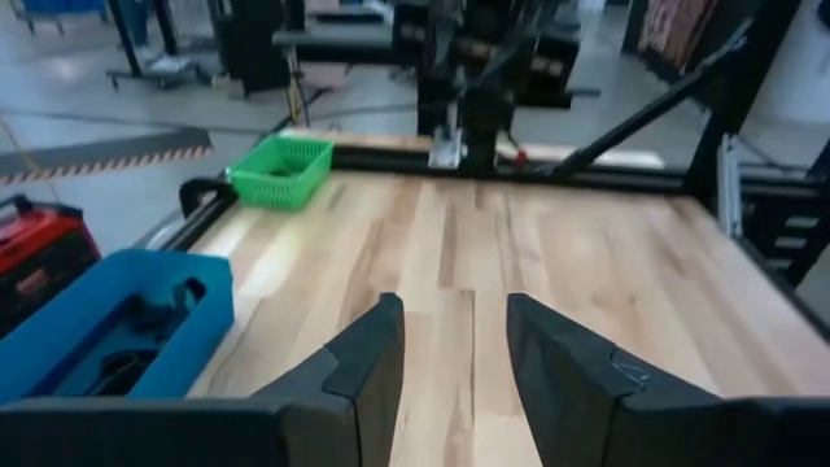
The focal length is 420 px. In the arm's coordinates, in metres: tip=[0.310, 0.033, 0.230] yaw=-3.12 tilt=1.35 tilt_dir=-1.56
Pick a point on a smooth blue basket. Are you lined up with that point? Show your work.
Smooth blue basket: at (136, 271)
Spot straight below the gripper: below the picture
Error right in the picture ≈ -0.291 m
Error up in the picture ≈ 0.253 m
Picture right, in the arm's axes = (cos(yaw), sin(yaw)) = (cos(-3.12), sin(-3.12)) = (-1.000, -0.022)
Picture up, in the arm's axes = (-sin(yaw), cos(yaw)) = (0.022, -1.000)
Move = error right * picture right + error up * picture up = -0.291 * (-1.000, -0.022) + 0.253 * (0.022, -1.000) = (0.297, -0.247) m
Target = tip + move = (0.310, 0.033) + (0.297, -0.247) = (0.607, -0.214) m
Distance to move = sqrt(0.297^2 + (-0.247)^2) = 0.386 m
Lined up (within 0.02 m)? 0.386 >= 0.02, so no
